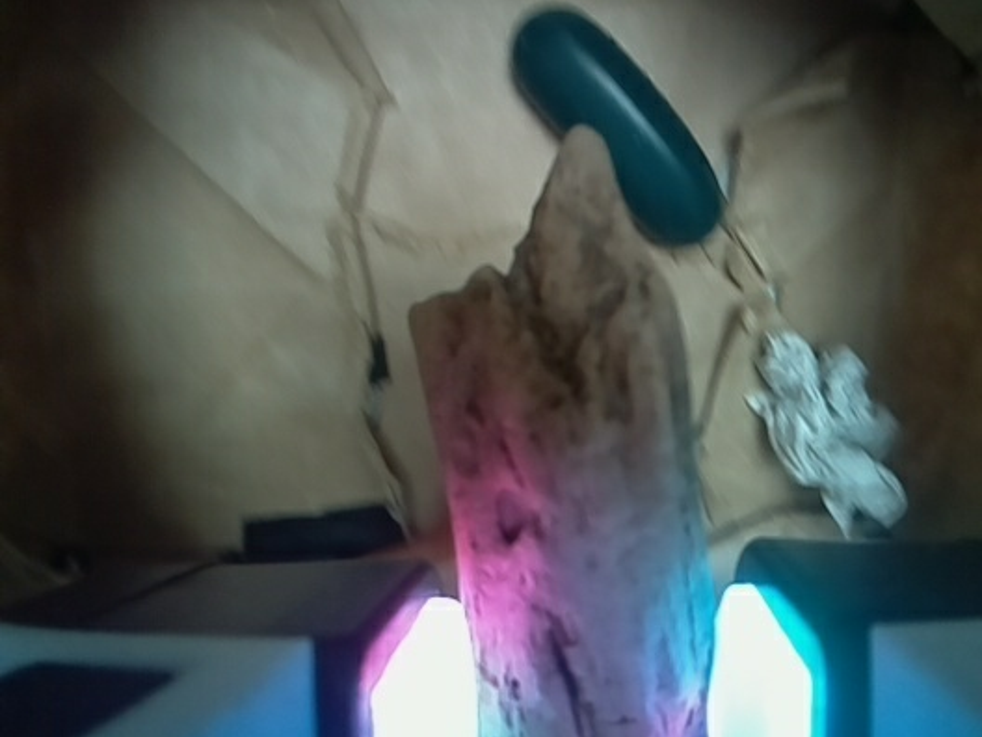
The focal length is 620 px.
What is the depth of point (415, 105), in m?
0.16
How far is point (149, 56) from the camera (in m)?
0.14
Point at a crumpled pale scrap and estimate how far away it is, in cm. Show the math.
Location: (830, 408)
Endpoints: (777, 331), (885, 527)
Size in the image = sqrt((885 - 777)^2 + (527 - 331)^2) = 224 px
Actual size: about 6.2 cm
Depth = focal length * actual size / size in the image = 620 * 6.2 / 224 = 17.2 cm
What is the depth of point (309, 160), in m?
0.16
